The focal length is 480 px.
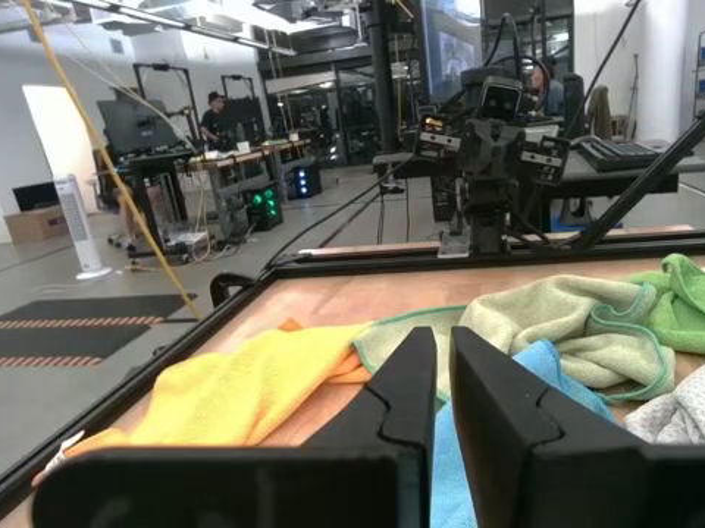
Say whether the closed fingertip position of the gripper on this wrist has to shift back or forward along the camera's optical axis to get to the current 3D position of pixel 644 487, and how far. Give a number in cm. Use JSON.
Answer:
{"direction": "back", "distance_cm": 7.4}

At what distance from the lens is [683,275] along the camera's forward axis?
0.495 m

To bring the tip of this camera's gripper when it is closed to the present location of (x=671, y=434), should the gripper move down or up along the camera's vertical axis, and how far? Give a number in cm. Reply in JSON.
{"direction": "down", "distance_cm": 9.3}

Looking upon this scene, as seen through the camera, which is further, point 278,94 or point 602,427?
point 278,94

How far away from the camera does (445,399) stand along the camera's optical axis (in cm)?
37.1

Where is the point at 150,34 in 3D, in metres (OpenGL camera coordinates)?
(-2.044, 2.346, -5.058)

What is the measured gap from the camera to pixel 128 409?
490 millimetres

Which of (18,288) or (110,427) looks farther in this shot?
(18,288)

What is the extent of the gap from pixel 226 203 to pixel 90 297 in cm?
151.4

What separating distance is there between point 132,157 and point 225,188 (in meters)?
0.838

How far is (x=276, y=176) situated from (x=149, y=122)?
1.279 m

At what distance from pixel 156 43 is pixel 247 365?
552.9 cm

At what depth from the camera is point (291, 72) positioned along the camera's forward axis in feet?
17.495

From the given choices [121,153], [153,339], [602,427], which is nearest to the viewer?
[602,427]

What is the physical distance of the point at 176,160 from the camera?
4.493m

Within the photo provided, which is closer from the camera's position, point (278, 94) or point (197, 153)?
point (197, 153)

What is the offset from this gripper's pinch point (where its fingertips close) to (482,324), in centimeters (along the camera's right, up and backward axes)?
(10.7, -4.0, -34.8)

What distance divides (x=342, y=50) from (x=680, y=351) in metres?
5.299

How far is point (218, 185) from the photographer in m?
4.735

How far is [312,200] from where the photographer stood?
17.579ft

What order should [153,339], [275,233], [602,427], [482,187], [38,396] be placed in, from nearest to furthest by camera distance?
[602,427]
[482,187]
[38,396]
[153,339]
[275,233]

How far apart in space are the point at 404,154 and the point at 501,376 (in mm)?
1210

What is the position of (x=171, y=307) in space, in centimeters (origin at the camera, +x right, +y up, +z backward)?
(-124.4, -30.1, -341.8)

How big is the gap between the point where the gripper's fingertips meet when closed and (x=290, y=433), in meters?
0.336

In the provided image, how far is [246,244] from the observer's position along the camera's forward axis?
15.427 ft

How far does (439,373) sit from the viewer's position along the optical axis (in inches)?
16.38

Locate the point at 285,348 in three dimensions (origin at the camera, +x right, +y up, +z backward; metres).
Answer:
(-0.067, -0.087, -0.495)
